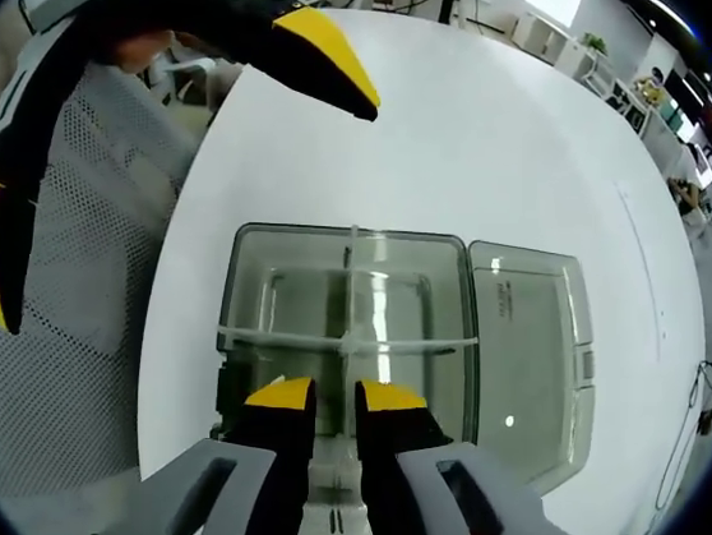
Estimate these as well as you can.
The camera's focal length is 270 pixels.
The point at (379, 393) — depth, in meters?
0.092 meters

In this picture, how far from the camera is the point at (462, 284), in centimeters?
13.6 centimeters

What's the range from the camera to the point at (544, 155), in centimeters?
24.7 centimeters

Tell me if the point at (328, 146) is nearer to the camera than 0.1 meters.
nope

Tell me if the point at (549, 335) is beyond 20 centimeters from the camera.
nope

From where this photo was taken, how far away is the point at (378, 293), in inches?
6.6 inches

